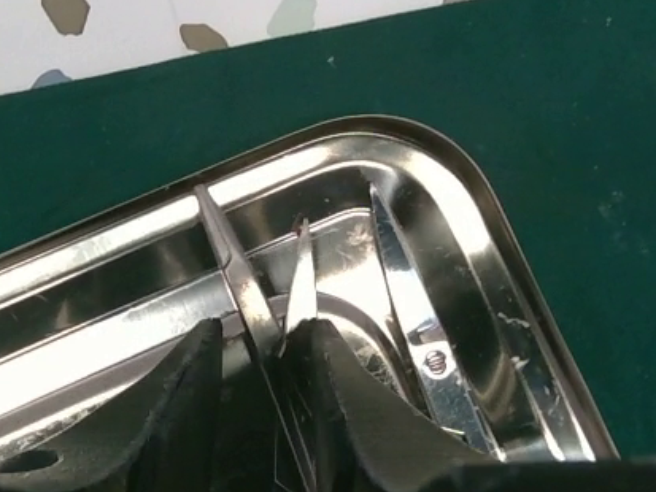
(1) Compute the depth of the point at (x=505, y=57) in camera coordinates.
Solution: About 17.1 centimeters
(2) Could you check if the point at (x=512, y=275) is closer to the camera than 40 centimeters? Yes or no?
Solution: Yes
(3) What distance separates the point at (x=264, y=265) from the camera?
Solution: About 15.7 centimeters
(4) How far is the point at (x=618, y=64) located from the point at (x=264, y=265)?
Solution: About 11.4 centimeters
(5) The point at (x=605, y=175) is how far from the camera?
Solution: About 17.0 centimeters
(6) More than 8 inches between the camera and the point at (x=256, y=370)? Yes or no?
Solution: No
